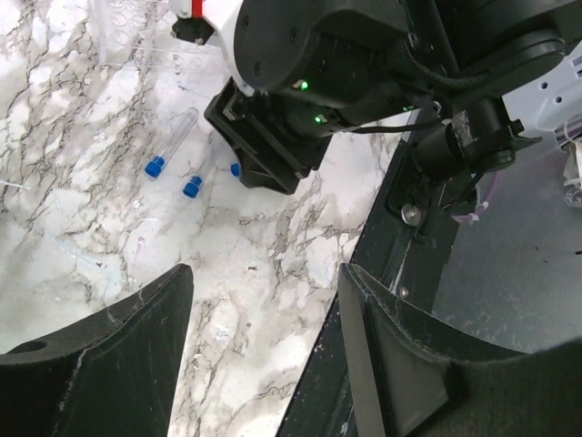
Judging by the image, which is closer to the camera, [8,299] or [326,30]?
[326,30]

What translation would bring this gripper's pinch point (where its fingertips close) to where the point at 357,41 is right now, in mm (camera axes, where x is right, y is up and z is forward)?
(41, 104, 38)

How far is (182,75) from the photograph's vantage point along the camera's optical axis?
0.40 metres

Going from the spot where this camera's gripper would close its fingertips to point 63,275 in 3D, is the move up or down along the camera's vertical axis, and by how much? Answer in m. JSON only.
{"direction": "down", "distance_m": 0.024}

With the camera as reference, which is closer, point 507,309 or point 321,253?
point 321,253

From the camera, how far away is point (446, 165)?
0.47 meters

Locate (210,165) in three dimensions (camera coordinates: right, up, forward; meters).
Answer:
(-0.080, 0.053, 0.391)

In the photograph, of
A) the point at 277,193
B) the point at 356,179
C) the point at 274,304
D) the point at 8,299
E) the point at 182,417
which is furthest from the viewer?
the point at 356,179

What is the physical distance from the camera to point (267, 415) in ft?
1.15

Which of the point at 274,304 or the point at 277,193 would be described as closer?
the point at 274,304

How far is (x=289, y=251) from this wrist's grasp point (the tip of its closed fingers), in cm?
25.7

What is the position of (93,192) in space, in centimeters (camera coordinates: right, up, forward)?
(-16.9, 2.2, 33.4)

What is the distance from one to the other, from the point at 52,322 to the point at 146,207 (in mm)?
118

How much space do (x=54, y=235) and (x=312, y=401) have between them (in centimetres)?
27.2

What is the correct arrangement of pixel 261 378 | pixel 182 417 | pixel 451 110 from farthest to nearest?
pixel 261 378
pixel 182 417
pixel 451 110

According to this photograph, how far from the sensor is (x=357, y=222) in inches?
17.94

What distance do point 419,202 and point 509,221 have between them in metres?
0.19

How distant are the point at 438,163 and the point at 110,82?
0.37 m

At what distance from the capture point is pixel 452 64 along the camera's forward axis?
0.20m

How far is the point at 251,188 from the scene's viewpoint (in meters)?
0.40

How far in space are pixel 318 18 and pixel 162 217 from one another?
0.24 metres

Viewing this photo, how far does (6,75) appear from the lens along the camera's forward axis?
327 millimetres

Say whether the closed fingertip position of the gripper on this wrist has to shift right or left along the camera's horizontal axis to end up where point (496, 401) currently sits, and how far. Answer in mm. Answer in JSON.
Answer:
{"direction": "right", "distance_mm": 35}

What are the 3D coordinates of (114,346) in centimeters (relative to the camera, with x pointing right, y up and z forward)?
(-3.4, -2.5, 7.5)

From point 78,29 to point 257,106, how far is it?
215 mm

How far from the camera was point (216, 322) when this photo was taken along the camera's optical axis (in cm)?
35.3

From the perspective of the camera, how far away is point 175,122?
1.266 feet
